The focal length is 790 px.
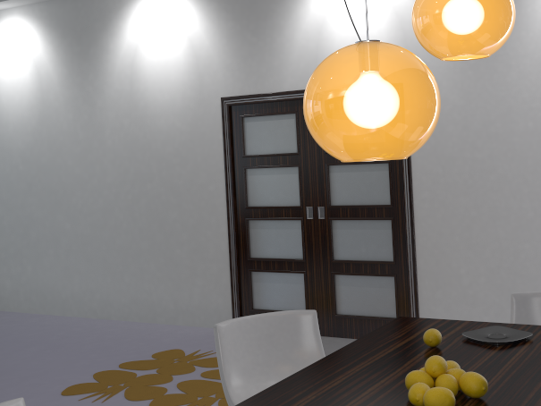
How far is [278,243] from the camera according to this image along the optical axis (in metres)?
6.85

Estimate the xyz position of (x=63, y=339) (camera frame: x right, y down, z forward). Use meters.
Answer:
(-1.82, 1.20, 7.17)

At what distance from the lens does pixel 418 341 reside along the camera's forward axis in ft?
10.4

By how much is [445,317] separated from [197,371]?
75.2 inches

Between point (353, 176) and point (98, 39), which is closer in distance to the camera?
point (353, 176)

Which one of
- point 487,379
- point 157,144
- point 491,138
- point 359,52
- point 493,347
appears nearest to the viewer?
point 359,52

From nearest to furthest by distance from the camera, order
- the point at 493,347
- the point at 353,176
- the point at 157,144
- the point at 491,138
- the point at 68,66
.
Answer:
the point at 493,347 → the point at 491,138 → the point at 353,176 → the point at 157,144 → the point at 68,66

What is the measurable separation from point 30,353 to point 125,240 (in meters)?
1.46

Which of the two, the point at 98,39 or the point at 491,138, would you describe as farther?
the point at 98,39

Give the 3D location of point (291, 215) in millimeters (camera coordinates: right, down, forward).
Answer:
(176, 108, 6743)

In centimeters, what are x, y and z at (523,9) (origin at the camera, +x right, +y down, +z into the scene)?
(181, -139, 555)

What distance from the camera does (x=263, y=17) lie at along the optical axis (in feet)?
22.0

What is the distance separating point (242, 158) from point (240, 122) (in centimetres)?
32

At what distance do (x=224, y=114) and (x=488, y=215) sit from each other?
98.1 inches

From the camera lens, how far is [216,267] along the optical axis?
717 centimetres

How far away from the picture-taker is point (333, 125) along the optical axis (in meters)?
1.93

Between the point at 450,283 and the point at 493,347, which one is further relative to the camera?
the point at 450,283

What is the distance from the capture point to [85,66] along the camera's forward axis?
782 centimetres

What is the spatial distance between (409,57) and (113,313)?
6383 mm

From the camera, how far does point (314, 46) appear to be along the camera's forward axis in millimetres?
6465

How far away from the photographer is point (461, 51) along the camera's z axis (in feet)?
8.67

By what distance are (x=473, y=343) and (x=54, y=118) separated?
19.7ft

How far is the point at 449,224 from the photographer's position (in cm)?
599
